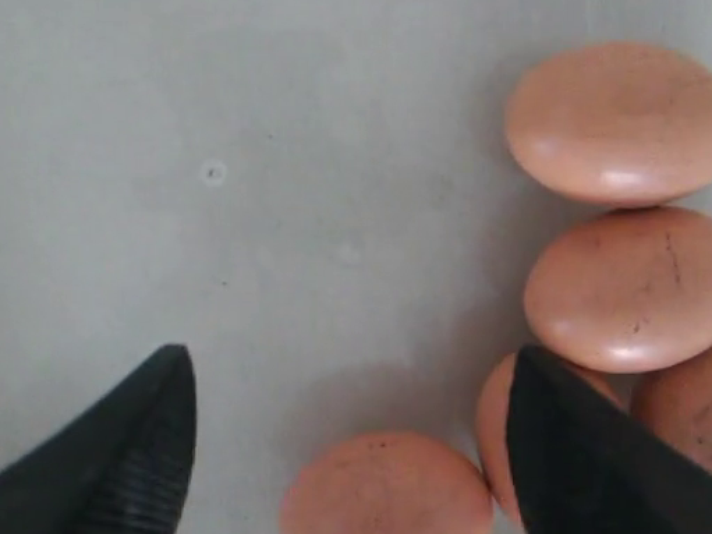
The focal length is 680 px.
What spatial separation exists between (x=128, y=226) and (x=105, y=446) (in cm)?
11.9

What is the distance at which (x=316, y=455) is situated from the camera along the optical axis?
8.45 inches

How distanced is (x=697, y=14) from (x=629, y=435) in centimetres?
15.6

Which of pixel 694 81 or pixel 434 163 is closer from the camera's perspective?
pixel 694 81

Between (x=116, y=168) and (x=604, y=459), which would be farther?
(x=116, y=168)

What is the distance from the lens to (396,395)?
0.21 meters

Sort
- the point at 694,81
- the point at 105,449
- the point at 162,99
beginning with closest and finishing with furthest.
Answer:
the point at 105,449 → the point at 694,81 → the point at 162,99

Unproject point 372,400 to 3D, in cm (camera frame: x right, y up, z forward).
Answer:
(0.5, -4.1, 21.4)

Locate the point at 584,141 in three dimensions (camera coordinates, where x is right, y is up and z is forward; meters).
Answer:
(0.053, 0.029, 0.159)

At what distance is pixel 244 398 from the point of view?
0.21 m

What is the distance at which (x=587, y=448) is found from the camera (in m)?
0.09

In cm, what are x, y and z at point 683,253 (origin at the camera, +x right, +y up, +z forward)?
(7.9, 0.4, 16.8)

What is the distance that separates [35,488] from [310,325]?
0.433 ft

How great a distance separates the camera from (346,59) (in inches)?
7.52

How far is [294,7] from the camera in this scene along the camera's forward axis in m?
0.19

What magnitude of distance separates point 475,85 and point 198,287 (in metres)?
0.10

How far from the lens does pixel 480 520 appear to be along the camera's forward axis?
7.17 inches

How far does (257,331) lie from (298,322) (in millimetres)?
13

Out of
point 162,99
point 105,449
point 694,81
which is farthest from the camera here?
point 162,99

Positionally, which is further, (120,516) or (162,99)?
(162,99)

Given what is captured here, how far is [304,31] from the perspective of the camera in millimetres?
188

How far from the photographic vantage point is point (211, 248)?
19.9 centimetres

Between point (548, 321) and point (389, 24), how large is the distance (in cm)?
9.2
